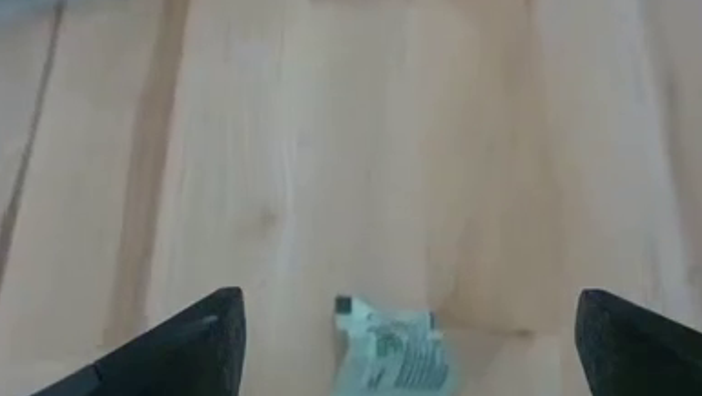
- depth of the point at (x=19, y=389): 184mm
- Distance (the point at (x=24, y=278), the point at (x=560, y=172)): 206mm
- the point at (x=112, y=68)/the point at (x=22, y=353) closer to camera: the point at (x=22, y=353)
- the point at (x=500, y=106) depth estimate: 253mm
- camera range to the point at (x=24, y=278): 201mm
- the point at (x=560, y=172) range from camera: 243mm
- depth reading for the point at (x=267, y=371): 194mm
